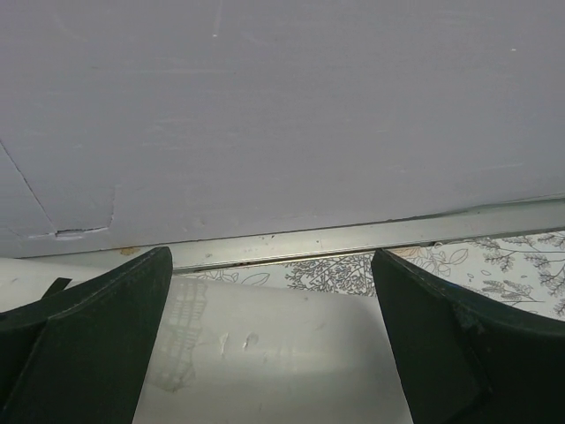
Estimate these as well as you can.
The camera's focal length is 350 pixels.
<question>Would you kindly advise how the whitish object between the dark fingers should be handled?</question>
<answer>Grip it gently and avoid squeezing it too hard, in case its smooth surface dents or slips.</answer>
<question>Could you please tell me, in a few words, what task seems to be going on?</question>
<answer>Reaching toward a whitish, glossy object</answer>
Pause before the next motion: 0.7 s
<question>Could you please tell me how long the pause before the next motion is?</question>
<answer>The pause before the next motion is 0.7 s.</answer>
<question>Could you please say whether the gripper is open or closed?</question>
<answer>The gripper is open, with a wide gap between its two dark fingers.</answer>
<question>Please give distance of the spot at pixel (282, 115) from the spot at pixel (265, 352).</question>
<answer>11.6 cm</answer>
